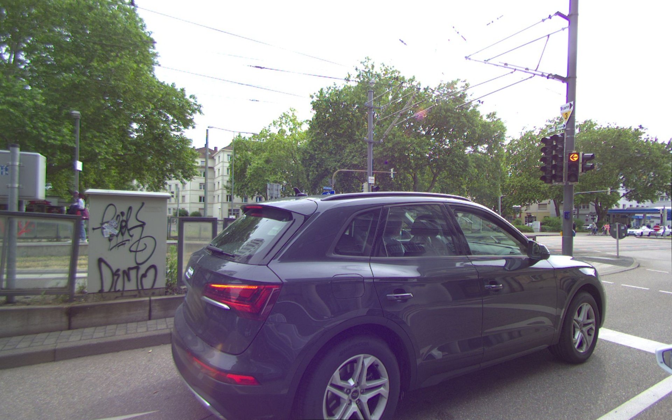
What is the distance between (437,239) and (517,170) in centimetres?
8207

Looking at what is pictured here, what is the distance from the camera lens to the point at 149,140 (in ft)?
107

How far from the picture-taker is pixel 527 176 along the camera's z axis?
74.6 m

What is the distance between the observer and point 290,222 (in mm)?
2274

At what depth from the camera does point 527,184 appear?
71755 mm

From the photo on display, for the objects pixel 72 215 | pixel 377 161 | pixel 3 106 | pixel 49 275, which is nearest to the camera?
pixel 72 215

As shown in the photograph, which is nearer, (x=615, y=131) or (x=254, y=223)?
(x=254, y=223)

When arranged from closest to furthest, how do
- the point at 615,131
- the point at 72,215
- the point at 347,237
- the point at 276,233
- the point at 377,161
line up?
the point at 276,233, the point at 347,237, the point at 72,215, the point at 377,161, the point at 615,131

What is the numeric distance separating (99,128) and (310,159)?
23.0 m

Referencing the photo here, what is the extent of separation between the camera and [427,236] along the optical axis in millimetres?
3081

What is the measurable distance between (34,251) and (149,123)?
23.1m

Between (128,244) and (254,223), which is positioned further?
(128,244)

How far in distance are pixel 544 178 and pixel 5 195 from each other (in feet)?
38.1

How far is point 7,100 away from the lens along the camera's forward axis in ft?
63.0

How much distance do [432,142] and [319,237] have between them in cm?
3647

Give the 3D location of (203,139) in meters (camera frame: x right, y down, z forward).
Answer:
(-12.20, -6.39, 31.24)

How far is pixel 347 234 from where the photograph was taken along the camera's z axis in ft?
8.08

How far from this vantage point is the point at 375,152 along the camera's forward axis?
37.0m

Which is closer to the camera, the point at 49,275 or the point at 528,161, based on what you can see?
the point at 49,275

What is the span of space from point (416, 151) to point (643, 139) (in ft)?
158

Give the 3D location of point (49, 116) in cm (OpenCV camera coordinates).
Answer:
(-1859, -592, 2219)

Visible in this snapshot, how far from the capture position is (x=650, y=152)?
57.6 metres

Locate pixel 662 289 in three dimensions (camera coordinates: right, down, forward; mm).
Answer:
(6648, 1513, 7086)
